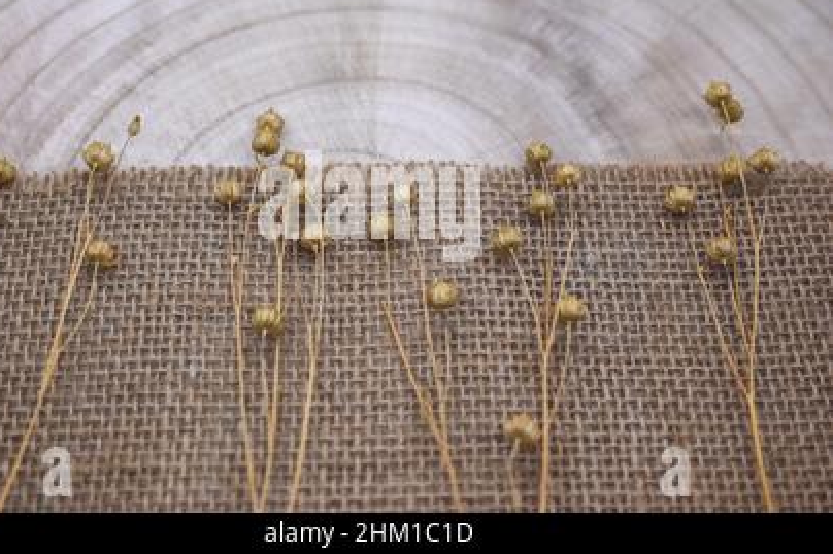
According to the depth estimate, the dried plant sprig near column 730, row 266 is 0.37 m from the camera.
